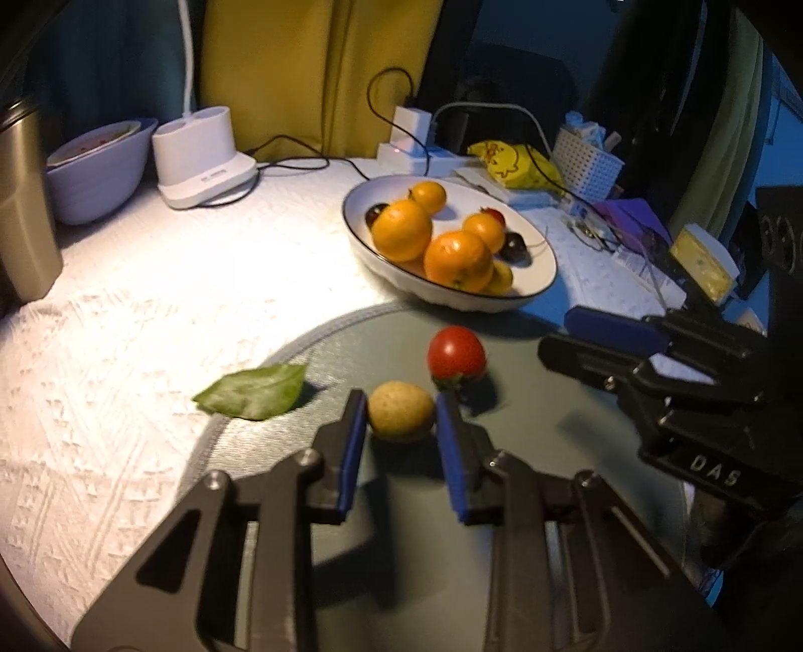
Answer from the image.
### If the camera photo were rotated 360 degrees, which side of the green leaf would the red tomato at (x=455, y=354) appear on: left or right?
Right.

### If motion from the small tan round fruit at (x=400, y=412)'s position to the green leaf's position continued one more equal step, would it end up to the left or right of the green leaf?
Left.

